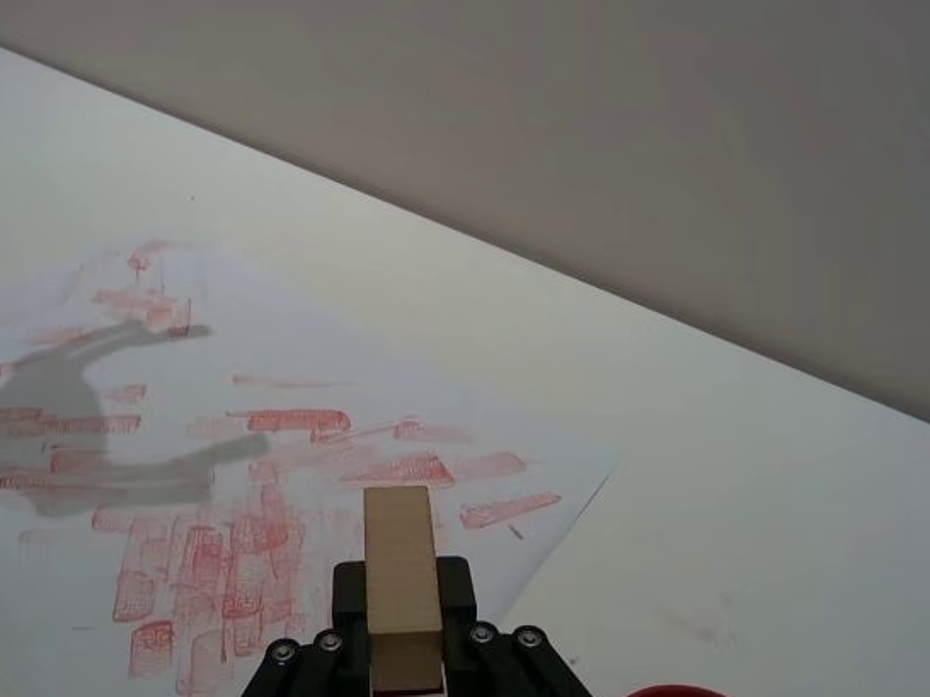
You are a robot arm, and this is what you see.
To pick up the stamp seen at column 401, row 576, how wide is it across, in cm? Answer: 1.7 cm
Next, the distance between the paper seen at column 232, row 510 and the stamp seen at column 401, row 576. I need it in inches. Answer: 4.2 in
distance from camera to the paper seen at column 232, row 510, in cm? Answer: 24.7 cm
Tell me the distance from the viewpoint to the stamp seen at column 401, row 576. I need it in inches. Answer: 6.2 in
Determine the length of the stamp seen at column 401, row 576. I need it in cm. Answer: 5.0 cm
